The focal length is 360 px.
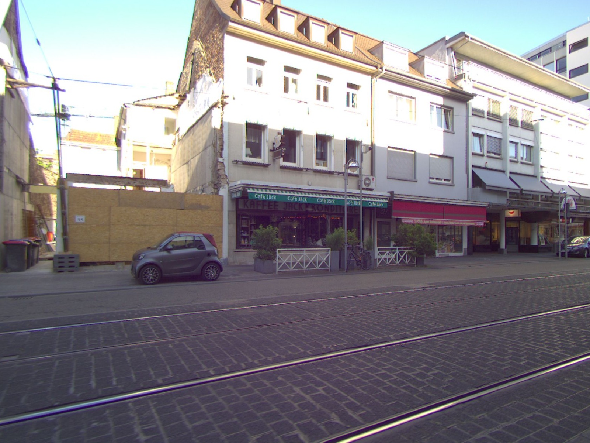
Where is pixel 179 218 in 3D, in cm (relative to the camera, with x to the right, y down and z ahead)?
(-493, -13, 1552)

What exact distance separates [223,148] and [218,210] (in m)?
2.71

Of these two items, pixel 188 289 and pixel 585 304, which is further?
pixel 188 289

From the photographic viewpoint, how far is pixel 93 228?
13.9 meters

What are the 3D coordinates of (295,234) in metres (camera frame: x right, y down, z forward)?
(0.01, 0.67, 18.98)

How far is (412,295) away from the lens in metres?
7.83

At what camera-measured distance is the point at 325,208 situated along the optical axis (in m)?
19.2

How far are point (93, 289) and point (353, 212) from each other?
44.7 feet

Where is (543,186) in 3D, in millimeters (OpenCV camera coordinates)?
(19779, -2633, 28735)

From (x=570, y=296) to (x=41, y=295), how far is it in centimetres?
1219

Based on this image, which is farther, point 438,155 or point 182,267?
point 438,155

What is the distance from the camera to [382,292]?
325 inches

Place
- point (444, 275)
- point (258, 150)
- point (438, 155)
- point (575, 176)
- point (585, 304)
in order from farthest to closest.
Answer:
point (575, 176), point (438, 155), point (258, 150), point (444, 275), point (585, 304)

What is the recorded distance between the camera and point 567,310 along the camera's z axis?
657cm

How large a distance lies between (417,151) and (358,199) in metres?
7.03

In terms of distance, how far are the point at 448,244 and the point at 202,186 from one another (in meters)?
16.3

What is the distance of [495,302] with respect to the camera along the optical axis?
7.15 m

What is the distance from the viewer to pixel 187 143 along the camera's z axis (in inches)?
807

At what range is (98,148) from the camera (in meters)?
29.6

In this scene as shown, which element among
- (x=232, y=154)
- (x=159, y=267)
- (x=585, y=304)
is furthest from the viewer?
(x=232, y=154)

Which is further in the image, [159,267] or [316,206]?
[316,206]

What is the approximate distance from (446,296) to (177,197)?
11516 millimetres

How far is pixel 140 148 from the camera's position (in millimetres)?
25871
